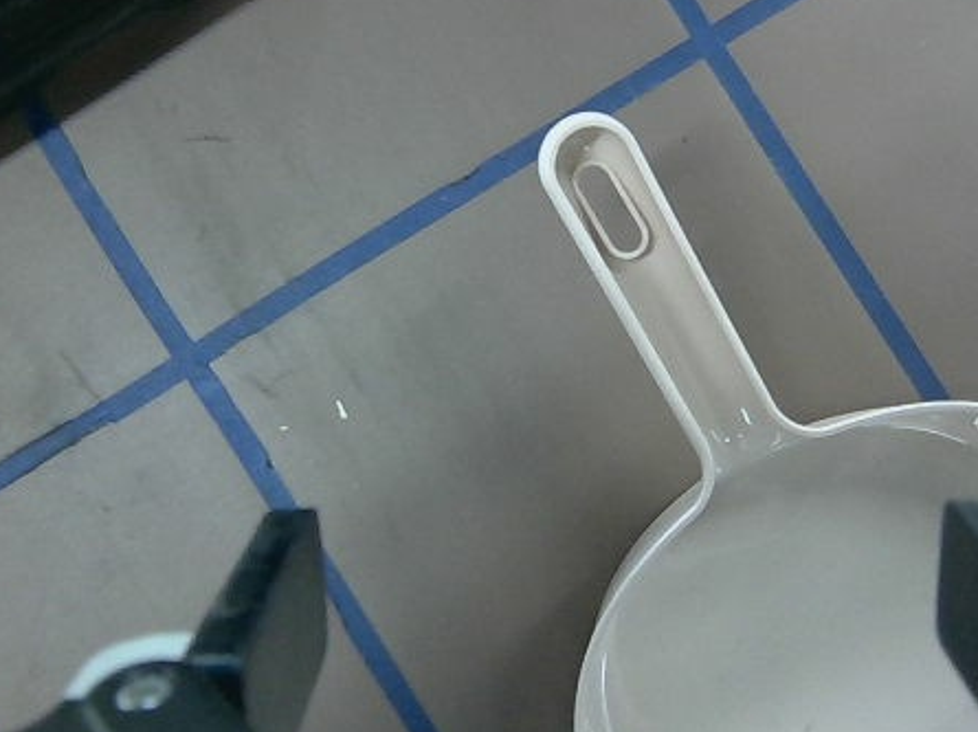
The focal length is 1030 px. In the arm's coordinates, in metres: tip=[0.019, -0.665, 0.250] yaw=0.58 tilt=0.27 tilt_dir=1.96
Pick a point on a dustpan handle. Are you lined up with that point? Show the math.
Dustpan handle: pixel (605, 190)
Spot straight below the gripper: (569, 398)
Error right in the picture ≈ 0.015 m
Error up in the picture ≈ 0.081 m
Picture right, in the arm's axes = (cos(yaw), sin(yaw)) = (cos(0.58), sin(0.58)) = (0.836, 0.548)
Picture up, in the arm's axes = (-sin(yaw), cos(yaw)) = (-0.548, 0.836)
Move = error right × picture right + error up × picture up = 0.015 × (0.836, 0.548) + 0.081 × (-0.548, 0.836) = (-0.032, 0.076) m
Target = tip + move = (0.019, -0.665) + (-0.032, 0.076) = (-0.013, -0.589) m
Length of the move = √((-0.032)² + 0.076²) = 0.082 m
Lined up (within 0.02 m)? 0.082 ≥ 0.02, so no
